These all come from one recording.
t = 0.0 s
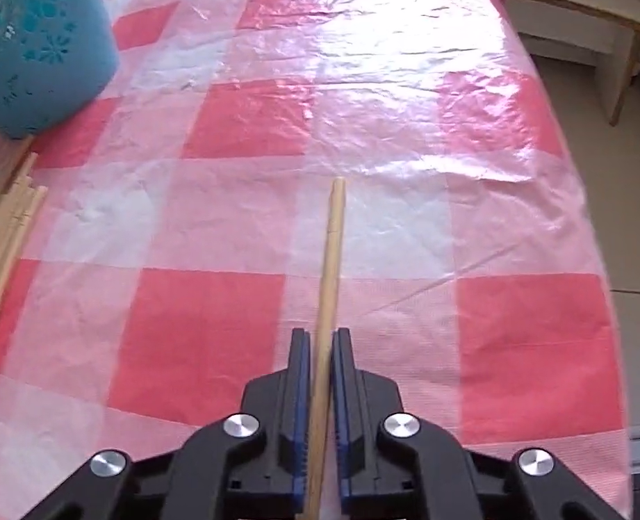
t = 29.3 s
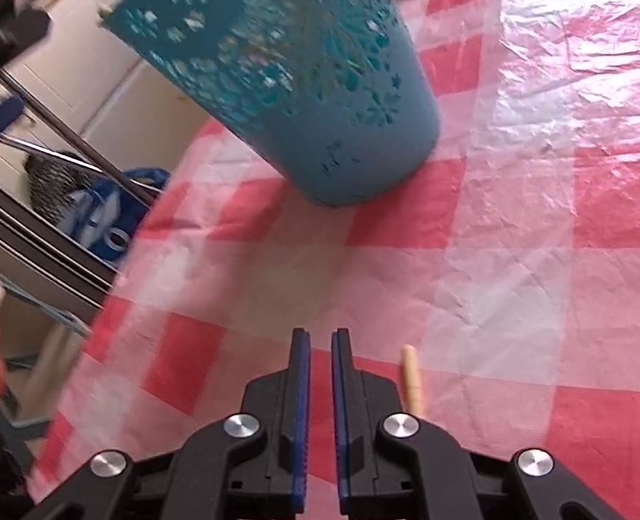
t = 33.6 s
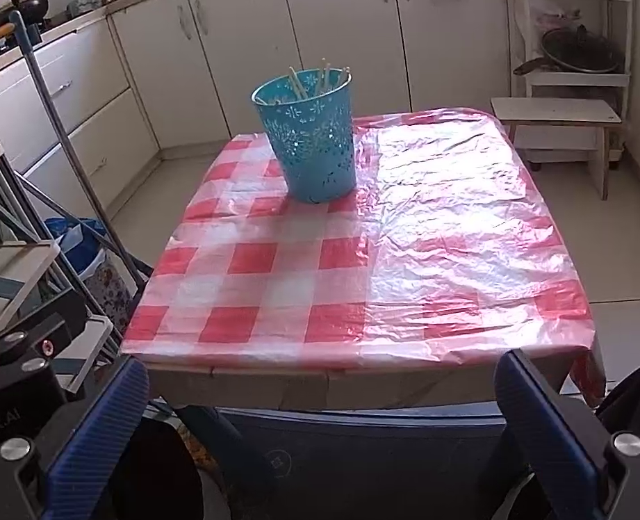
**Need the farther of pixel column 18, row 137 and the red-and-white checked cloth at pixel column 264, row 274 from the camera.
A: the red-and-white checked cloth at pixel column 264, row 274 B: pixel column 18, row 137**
B: pixel column 18, row 137

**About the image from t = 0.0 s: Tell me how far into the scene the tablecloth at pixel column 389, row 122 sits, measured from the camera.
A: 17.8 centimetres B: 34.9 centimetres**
A: 17.8 centimetres

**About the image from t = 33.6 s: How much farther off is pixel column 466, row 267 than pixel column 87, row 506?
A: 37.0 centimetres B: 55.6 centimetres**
A: 37.0 centimetres

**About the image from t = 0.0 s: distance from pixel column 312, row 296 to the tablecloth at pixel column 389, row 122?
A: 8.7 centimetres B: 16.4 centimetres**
A: 8.7 centimetres

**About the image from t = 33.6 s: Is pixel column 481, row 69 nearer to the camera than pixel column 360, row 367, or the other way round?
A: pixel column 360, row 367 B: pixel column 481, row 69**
A: pixel column 360, row 367

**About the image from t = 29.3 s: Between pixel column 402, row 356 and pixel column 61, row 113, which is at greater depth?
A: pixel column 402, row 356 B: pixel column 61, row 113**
B: pixel column 61, row 113

